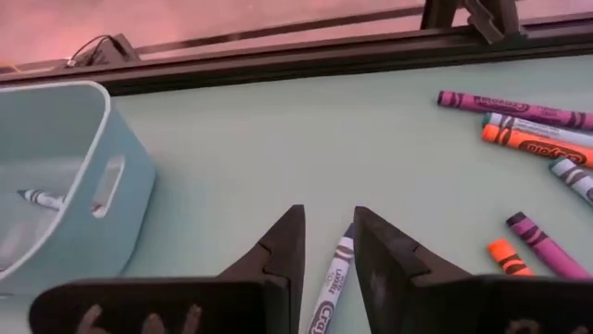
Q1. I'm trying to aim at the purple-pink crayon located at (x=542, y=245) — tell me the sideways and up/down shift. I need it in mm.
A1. Roughly 98mm to the right and 24mm down.

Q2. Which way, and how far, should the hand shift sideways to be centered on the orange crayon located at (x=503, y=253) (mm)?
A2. Maybe 81mm to the right.

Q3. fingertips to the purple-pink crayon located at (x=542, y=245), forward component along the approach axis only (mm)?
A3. The purple-pink crayon located at (x=542, y=245) is 17mm ahead.

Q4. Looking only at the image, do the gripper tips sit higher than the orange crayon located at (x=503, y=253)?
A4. Yes.

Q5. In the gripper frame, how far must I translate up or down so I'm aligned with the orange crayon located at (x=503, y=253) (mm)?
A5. 28mm down in the wrist view.

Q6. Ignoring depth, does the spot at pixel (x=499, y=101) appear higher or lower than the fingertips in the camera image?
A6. In the camera image, the spot at pixel (x=499, y=101) appears higher than the fingertips.

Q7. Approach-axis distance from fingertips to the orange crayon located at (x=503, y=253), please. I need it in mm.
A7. 17mm from the fingertips.

